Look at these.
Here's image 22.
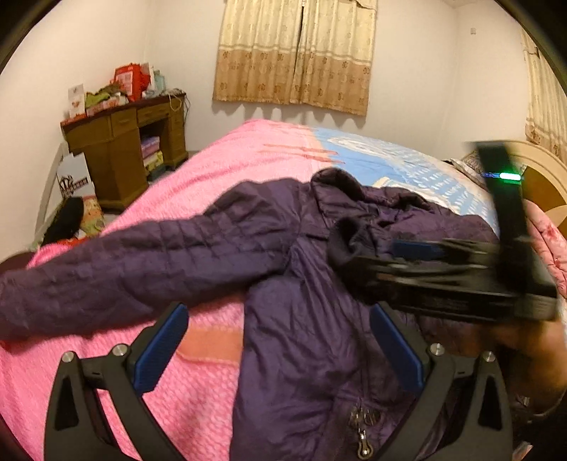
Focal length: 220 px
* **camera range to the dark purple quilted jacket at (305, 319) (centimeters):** 17.8
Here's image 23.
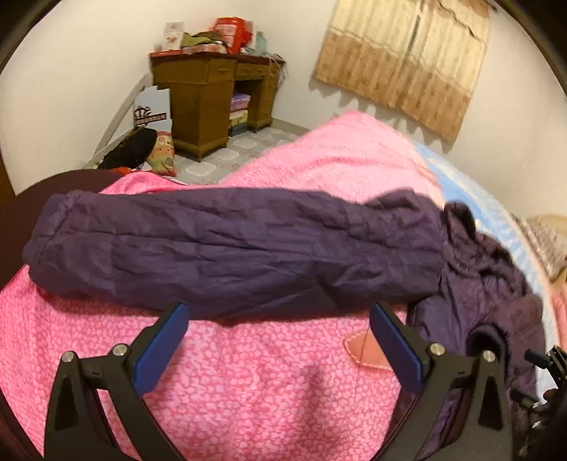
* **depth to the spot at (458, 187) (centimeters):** 59.3
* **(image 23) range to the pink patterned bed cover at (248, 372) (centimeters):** 12.3
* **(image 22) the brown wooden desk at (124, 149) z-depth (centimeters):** 104.8
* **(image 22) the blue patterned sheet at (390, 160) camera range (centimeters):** 74.8
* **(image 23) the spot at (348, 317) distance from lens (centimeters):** 16.7
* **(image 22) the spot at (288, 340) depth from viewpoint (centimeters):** 16.1
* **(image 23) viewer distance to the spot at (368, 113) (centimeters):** 157.8
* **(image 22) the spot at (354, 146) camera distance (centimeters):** 82.4
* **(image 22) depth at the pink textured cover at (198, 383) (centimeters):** 13.7
